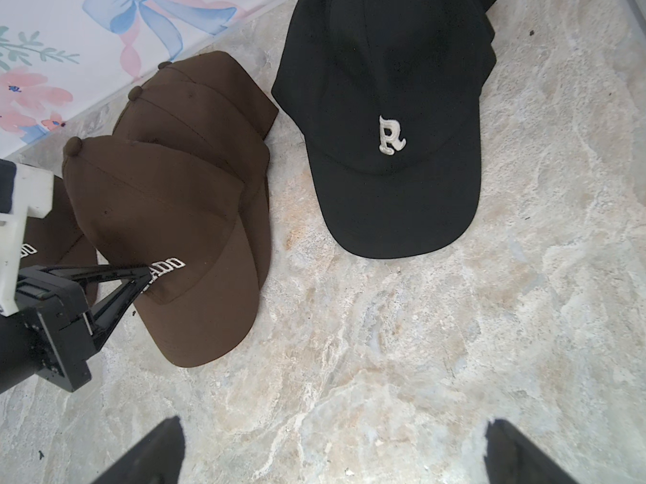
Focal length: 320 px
Would a gripper moving from the brown cap seen at <154, 201> to the black cap seen at <387, 60> need to go rightward in the frame?
Answer:
yes
If the image is rotated 180 degrees, which side of the black cap seen at <387, 60> does the brown cap seen at <154, 201> end up on: right or left?
Answer:
right
